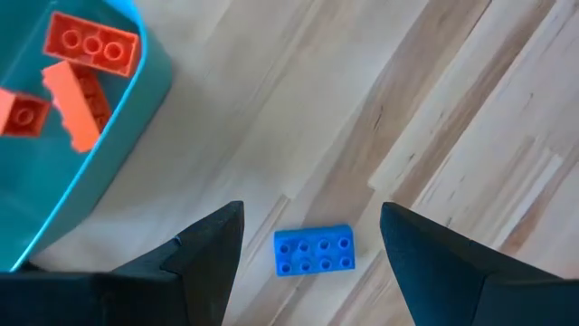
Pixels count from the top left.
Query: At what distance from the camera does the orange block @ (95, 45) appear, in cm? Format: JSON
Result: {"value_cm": 22.6}
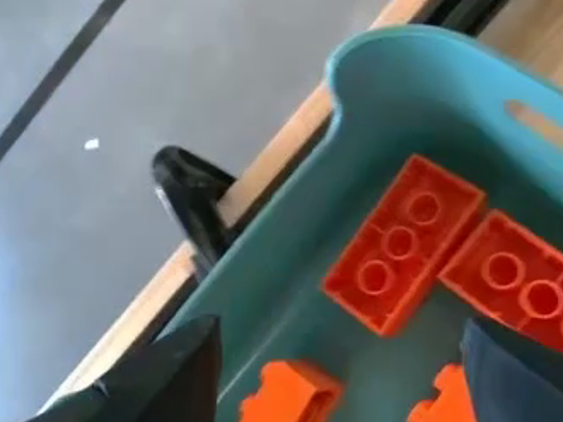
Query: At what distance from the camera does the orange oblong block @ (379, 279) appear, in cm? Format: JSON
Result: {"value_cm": 21.6}
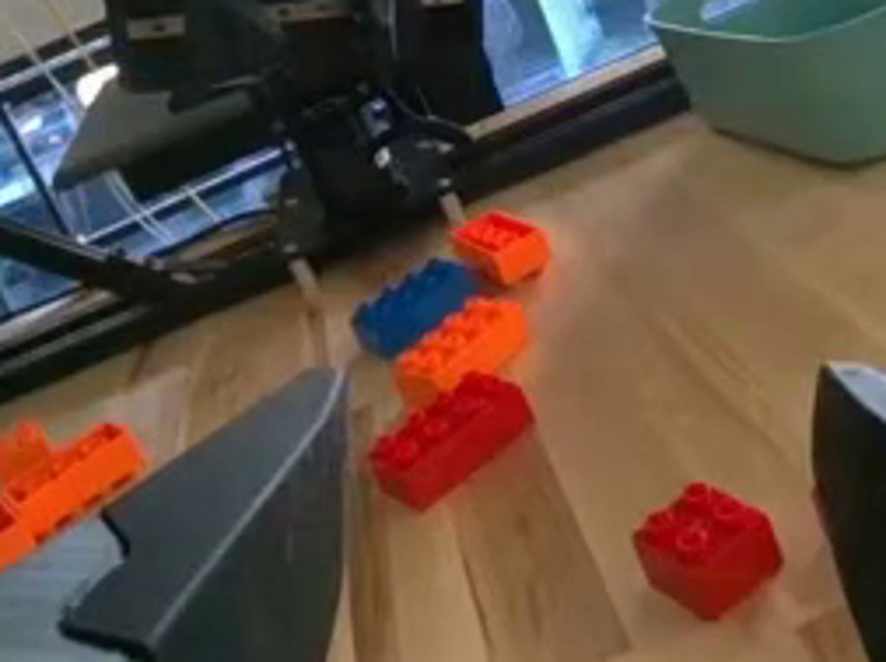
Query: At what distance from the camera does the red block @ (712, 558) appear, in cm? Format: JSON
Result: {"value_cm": 33.9}
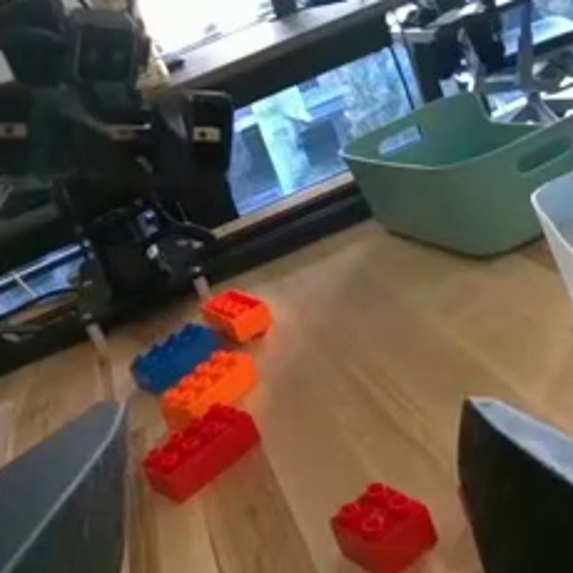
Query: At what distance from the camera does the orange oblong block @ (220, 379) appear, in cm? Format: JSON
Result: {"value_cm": 53.4}
